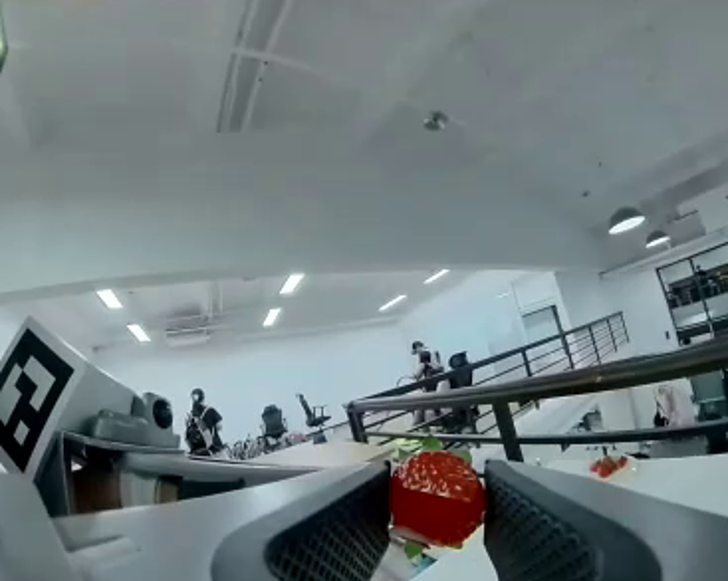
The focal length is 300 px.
What depth would a depth sensor at the camera report for the point at (465, 246) in m? Digits only. Answer: 3.40
What depth would a depth sensor at the camera report for the point at (707, 401) in m? Digits only. Answer: 3.84
What depth would a depth sensor at the camera report for the point at (451, 62) in m? Digits only. Answer: 2.38
What depth would a depth sensor at the camera report for the point at (379, 98) in m? Digits only. Answer: 2.61
What depth would a depth sensor at the camera report for the point at (602, 367) in m? Digits only. Answer: 0.68
What depth would a depth sensor at the camera report for the point at (213, 268) in m? Digits only. Answer: 2.18
If you measured straight from the point at (465, 246) to the point at (213, 268) with a ruler, what would you get in m? Digits only. Answer: 2.62
